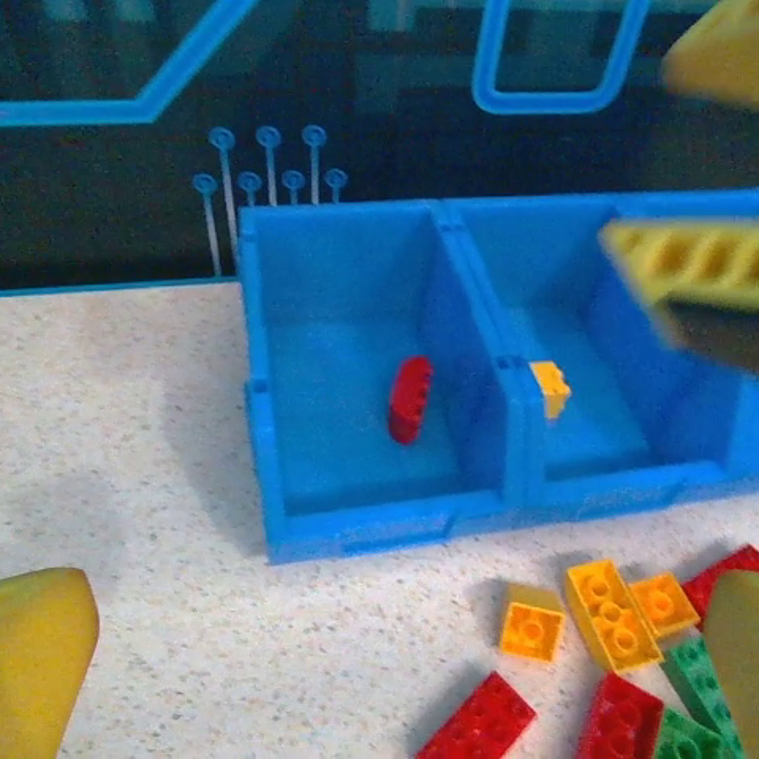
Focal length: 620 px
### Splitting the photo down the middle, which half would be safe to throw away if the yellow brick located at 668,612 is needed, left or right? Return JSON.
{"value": "left"}

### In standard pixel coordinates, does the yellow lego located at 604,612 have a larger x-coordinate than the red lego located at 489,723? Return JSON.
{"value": "yes"}

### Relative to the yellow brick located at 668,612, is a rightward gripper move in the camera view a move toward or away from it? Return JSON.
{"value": "toward"}

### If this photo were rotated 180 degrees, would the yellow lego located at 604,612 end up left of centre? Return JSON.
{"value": "yes"}

